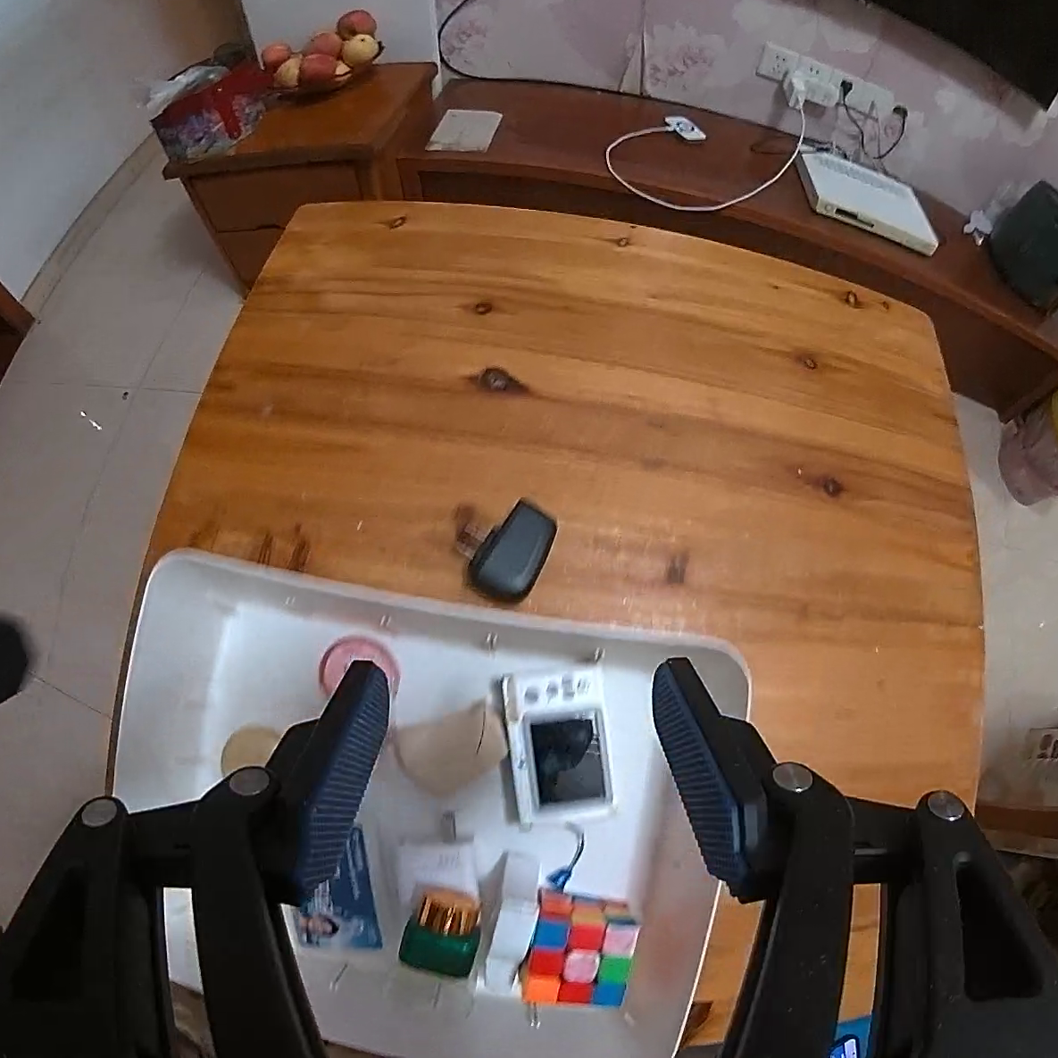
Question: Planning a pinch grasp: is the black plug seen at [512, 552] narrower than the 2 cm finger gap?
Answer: no

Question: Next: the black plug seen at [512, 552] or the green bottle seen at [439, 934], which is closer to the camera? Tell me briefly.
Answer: The green bottle, it seems.

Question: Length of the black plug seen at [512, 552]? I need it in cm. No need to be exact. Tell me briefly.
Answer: I'd put the black plug seen at [512, 552] at 6 cm.

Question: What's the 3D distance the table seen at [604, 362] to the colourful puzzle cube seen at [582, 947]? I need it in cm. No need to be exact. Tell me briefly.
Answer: 37 cm or so.

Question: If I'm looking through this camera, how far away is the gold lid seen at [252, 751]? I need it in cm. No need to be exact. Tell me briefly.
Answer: The camera is 28 cm from the gold lid seen at [252, 751].

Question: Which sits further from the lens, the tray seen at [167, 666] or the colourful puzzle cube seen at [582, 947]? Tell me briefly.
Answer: That would be the tray.

